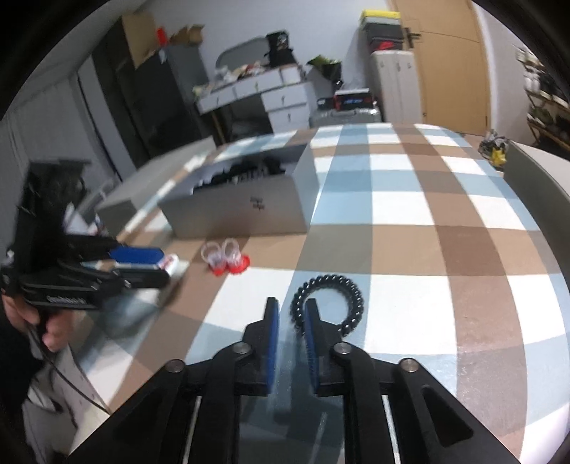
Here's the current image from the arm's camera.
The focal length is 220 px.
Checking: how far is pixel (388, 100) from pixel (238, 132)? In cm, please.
131 centimeters
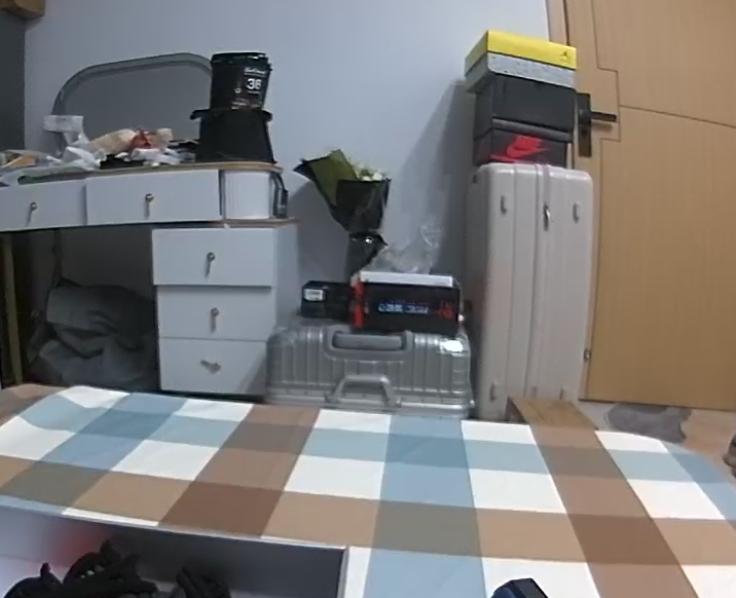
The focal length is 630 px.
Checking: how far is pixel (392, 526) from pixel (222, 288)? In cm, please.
136 centimeters
